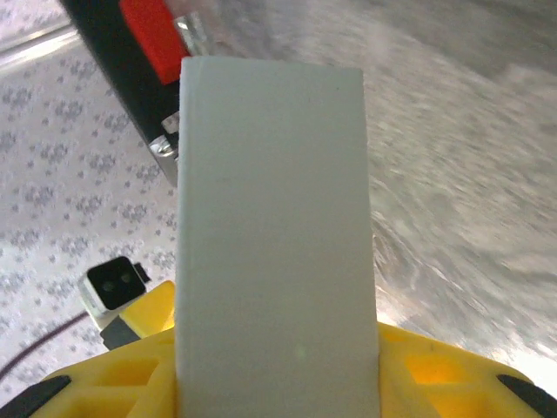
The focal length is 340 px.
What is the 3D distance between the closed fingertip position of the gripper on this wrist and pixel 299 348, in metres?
0.029

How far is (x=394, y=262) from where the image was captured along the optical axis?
6.36 inches

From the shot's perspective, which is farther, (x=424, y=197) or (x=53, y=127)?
(x=53, y=127)

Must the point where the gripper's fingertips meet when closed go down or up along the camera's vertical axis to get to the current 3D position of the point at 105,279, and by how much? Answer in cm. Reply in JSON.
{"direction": "down", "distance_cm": 2.4}

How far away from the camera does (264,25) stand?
0.147m

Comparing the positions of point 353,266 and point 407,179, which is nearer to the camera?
point 353,266

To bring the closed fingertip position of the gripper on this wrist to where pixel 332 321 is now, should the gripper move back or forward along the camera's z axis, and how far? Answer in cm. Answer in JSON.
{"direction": "back", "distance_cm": 2.6}

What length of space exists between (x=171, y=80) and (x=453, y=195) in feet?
0.830

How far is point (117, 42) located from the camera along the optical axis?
0.914 feet

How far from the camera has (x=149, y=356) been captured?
0.072m

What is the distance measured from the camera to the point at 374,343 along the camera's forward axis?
0.069 metres

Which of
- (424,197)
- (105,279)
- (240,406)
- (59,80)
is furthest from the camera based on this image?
(59,80)

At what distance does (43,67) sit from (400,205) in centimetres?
76.0

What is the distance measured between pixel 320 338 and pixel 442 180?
65 millimetres

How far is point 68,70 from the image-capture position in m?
0.652

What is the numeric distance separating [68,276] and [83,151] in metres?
0.251

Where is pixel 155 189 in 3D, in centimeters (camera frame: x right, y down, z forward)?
(-25.9, -4.2, 70.8)

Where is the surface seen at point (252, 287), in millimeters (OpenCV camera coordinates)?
(-5, 15, 65)

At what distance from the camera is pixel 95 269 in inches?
11.32

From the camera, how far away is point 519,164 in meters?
0.078

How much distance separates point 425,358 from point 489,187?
0.048m

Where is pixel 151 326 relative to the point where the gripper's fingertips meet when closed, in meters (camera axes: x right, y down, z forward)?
(-0.083, 0.040, 0.123)

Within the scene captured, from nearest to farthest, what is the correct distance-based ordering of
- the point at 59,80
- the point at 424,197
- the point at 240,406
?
the point at 240,406 < the point at 424,197 < the point at 59,80

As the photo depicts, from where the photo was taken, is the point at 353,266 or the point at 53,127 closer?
the point at 353,266

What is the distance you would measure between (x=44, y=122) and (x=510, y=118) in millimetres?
774

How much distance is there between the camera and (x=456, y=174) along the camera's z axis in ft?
0.319

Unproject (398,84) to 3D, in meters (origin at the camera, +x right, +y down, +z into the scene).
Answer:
(0.034, -0.036, 0.098)
